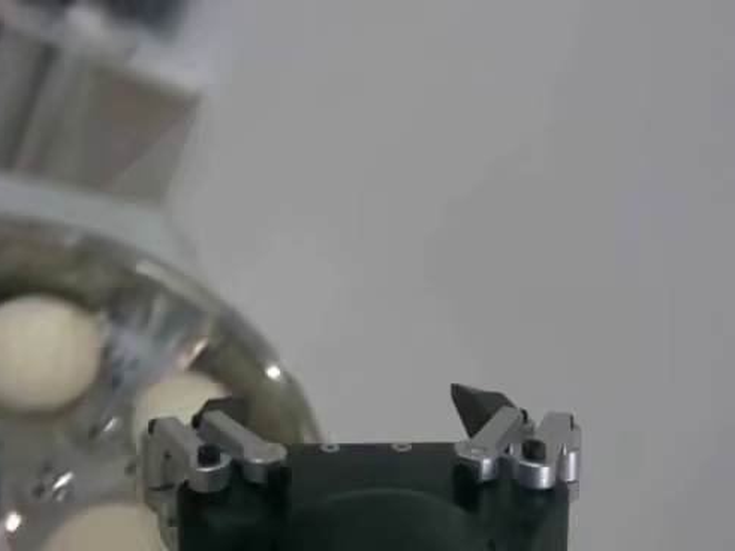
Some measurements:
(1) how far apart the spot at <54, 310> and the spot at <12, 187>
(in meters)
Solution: about 0.496 meters
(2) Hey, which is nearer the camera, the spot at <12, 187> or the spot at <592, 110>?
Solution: the spot at <592, 110>
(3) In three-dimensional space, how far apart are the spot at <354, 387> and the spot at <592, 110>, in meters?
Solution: about 0.362 meters
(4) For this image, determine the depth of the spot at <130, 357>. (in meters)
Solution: about 0.363 meters
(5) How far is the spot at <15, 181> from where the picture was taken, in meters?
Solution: about 0.671 meters
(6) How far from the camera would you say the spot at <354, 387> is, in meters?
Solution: about 0.560 meters
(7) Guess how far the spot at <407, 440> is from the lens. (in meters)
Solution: about 0.506 meters
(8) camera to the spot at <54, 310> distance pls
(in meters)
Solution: about 0.295 meters
